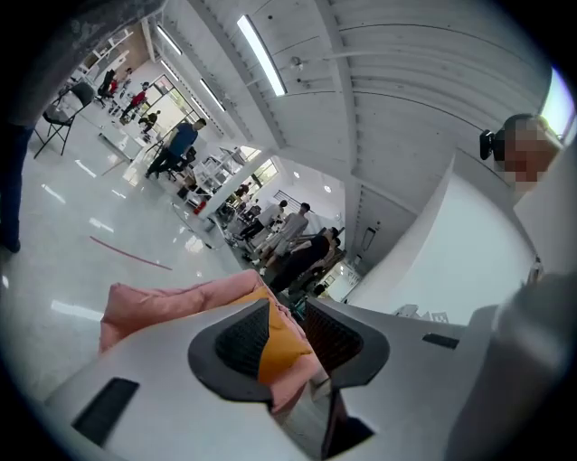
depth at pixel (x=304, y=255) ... 2.29 m.
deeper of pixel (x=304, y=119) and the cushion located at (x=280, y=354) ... Pixel (x=304, y=119).
